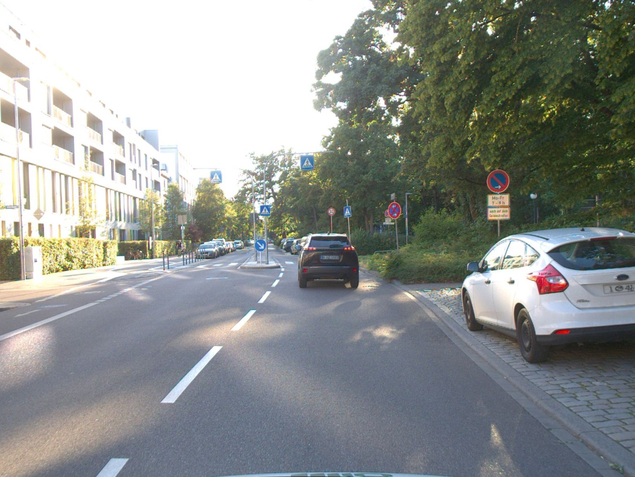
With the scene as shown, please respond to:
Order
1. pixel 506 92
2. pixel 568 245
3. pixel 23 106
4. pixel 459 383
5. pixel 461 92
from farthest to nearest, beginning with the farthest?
1. pixel 23 106
2. pixel 461 92
3. pixel 506 92
4. pixel 568 245
5. pixel 459 383

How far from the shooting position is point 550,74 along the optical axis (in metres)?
12.3

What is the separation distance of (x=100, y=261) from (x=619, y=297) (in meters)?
40.4

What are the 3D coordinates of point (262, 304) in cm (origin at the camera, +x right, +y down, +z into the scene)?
(-123, 140, 1424)

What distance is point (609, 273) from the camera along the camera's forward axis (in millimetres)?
6952

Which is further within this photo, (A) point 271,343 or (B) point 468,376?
(A) point 271,343

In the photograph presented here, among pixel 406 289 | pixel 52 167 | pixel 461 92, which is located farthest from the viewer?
pixel 52 167

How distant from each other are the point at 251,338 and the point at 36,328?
484 cm

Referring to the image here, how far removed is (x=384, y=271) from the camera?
2207cm

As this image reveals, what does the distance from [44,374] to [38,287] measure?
18651mm

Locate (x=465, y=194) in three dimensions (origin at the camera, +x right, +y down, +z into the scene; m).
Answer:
(6.27, -1.79, 27.17)

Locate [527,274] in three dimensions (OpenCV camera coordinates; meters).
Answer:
(2.50, 0.41, 7.67)

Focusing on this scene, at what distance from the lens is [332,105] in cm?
2690

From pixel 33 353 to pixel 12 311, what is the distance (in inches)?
325

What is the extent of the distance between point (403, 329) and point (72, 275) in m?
24.1

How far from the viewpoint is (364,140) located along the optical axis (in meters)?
51.1

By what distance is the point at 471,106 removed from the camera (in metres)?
15.1

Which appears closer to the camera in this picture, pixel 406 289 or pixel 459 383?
pixel 459 383

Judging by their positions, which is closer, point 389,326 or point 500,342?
point 500,342

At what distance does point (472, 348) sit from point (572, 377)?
2.12 meters

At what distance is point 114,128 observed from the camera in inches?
2598

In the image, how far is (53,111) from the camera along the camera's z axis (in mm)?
46853

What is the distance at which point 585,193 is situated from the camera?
1414 centimetres
